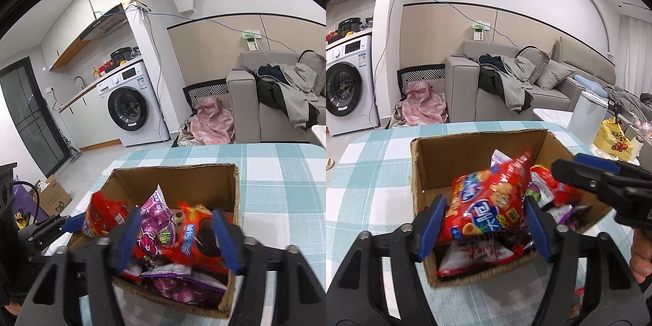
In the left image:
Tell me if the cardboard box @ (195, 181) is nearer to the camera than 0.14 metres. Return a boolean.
False
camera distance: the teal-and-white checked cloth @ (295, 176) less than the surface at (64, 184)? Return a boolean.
True
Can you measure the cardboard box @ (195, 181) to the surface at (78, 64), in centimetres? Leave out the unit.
376.9
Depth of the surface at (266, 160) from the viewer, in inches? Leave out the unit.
12.5
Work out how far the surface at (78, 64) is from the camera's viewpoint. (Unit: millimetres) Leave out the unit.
2525
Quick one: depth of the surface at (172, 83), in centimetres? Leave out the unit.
178.0
